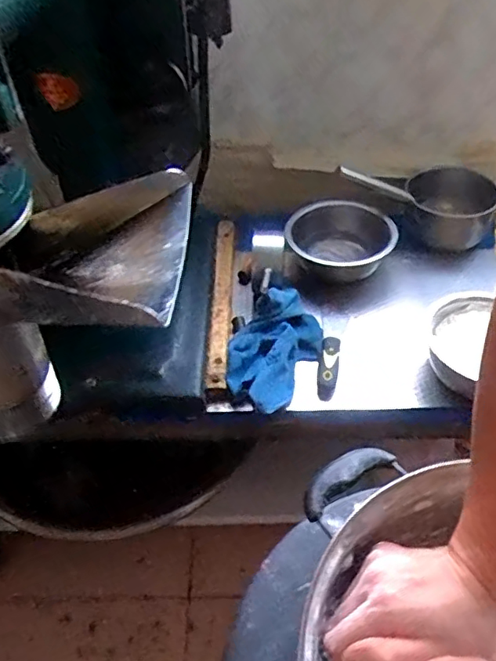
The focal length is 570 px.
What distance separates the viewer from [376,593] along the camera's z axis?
33.7 cm

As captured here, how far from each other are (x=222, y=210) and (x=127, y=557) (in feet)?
2.34

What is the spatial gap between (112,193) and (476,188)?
82.9 cm

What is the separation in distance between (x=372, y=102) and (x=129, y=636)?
1.05 m

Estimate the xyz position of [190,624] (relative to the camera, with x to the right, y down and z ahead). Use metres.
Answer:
(-0.110, 0.560, 1.071)

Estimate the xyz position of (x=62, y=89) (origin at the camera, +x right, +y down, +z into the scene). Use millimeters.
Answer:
(-221, -288, 694)

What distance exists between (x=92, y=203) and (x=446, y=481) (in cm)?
33.7

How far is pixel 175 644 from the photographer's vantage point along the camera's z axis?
1.04 meters

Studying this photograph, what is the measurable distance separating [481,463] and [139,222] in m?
0.31

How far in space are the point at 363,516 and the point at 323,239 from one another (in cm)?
70.3

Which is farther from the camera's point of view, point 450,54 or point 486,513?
point 450,54

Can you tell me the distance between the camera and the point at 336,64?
2.987ft

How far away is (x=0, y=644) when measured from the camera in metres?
1.01

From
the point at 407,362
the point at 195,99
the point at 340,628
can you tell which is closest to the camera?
the point at 340,628

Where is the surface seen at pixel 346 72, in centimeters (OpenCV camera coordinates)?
(15.9, -41.6, 92.0)

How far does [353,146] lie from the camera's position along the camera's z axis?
0.99 m

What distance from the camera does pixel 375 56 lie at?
0.93m

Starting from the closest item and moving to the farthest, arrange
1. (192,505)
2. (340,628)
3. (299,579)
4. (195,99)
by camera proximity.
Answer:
(340,628), (299,579), (195,99), (192,505)

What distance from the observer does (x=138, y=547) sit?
1155mm

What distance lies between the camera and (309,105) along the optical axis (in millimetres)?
940

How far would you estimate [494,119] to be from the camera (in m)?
1.01

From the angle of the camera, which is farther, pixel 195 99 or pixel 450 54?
pixel 450 54

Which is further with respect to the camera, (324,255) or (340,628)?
(324,255)
